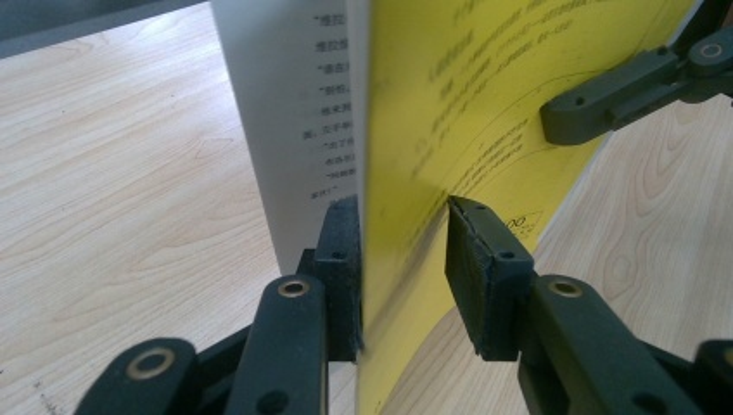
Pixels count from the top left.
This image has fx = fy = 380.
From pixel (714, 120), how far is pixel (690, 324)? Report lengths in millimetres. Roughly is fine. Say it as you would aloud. two hundred ninety-nine millimetres
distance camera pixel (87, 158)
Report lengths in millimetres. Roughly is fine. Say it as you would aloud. two hundred fifty-seven millimetres
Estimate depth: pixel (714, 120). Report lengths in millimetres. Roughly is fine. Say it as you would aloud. four hundred twenty-one millimetres
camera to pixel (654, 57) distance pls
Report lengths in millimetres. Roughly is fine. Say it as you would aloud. one hundred twenty-eight millimetres
